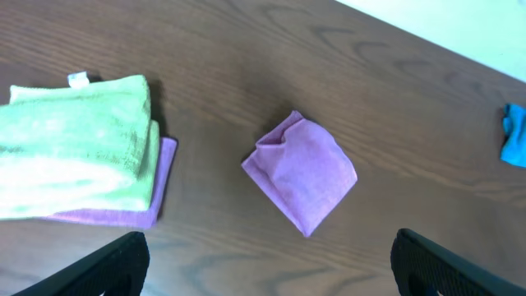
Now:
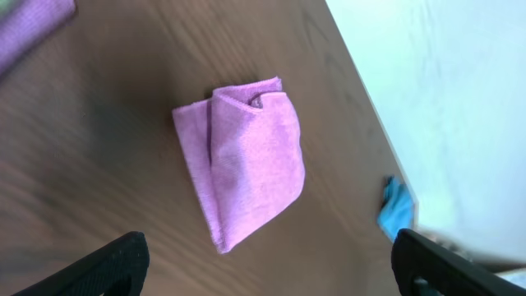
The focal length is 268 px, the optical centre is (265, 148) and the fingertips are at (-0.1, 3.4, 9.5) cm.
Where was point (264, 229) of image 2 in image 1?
[337, 211]
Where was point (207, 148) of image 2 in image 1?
[267, 177]
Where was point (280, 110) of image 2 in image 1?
[304, 132]
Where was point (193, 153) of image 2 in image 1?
[262, 183]
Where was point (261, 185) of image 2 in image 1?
[315, 185]
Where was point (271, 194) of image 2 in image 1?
[326, 188]
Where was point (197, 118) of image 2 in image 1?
[256, 162]
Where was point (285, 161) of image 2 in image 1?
[327, 162]
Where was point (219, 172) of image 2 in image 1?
[281, 189]
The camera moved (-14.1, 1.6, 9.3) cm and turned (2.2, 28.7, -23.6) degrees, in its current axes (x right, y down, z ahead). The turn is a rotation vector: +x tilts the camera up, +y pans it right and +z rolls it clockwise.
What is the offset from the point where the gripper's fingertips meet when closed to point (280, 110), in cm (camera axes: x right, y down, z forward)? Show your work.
Match in image 1: (304, 132)
Lens distortion: small
Corrected for the turn = (304, 132) rotated by (-2.2, -28.7, 23.6) degrees = (171, 131)
Disparity in x = 171 - 280 = -109 px
Pixels from centre = 171 - 265 = -94 px
Depth = (focal length · move right - pixels from centre · move ahead) / disparity = (268 · (-14.1) - (-94) · 9.3) / (-109) = (-3778.8 - (-874.2)) / (-109) = -2904.6 / (-109) = 26.6 cm
Right of the camera = (x - centre x) · depth / focal length = (280 - 265) · 26.6 / 268 = 1.5 cm
Down from the camera = (y - centre y) · depth / focal length = (110 - 148) · 26.6 / 268 = -3.8 cm
From the fingertips = (right, down, depth) - fingertips = (1.5, -3.8, 26.6) - (-0.1, 3.4, 9.5) = (1.6, -7.2, 17.1) cm
Would closing now pinch that exact spot? no
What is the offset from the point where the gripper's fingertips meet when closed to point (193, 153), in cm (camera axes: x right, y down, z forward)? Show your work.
Match in image 1: (262, 183)
Lens distortion: small
Corrected for the turn = (262, 183) rotated by (-2.2, -28.7, 23.6) degrees = (98, 164)
Disparity in x = 98 - 193 = -95 px
Pixels from centre = 98 - 265 = -167 px
Depth = (focal length · move right - pixels from centre · move ahead) / disparity = (268 · (-14.1) - (-167) · 9.3) / (-95) = (-3778.8 - (-1553.1)) / (-95) = -2225.7 / (-95) = 23.4 cm
Right of the camera = (x - centre x) · depth / focal length = (193 - 265) · 23.4 / 268 = -6.3 cm
Down from the camera = (y - centre y) · depth / focal length = (153 - 148) · 23.4 / 268 = 0.4 cm
From the fingertips = (right, down, depth) - fingertips = (-6.3, 0.4, 23.4) - (-0.1, 3.4, 9.5) = (-6.2, -3.0, 13.9) cm
Would closing now pinch that exact spot? no
